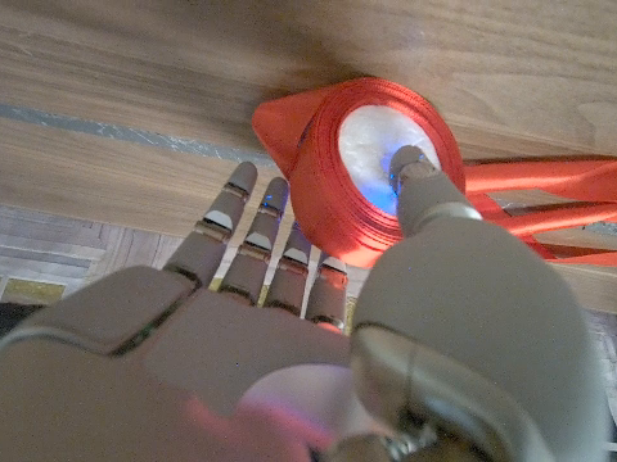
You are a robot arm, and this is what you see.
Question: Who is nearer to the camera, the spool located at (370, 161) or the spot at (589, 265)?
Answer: spool located at (370, 161)

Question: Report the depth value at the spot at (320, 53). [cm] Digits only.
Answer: 14.6

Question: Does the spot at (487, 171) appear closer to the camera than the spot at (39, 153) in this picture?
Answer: Yes.

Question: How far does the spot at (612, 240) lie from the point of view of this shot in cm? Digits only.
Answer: 28.0

